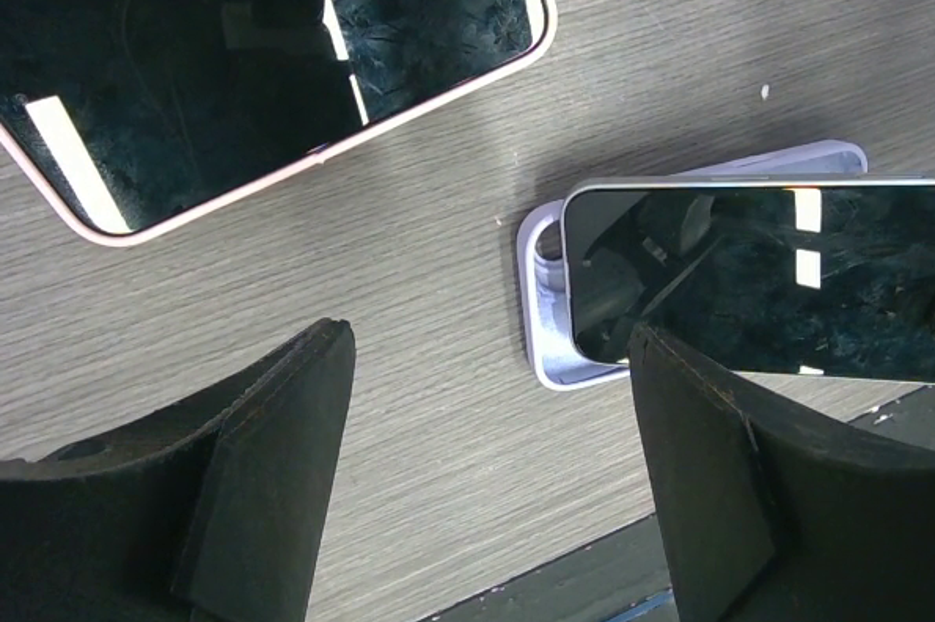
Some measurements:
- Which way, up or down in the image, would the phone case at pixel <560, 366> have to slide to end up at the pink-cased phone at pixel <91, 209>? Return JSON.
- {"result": "up"}
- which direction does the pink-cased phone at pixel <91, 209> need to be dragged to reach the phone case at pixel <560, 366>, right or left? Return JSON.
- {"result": "right"}
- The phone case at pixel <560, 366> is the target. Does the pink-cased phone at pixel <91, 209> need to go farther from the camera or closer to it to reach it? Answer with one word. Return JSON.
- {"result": "farther"}
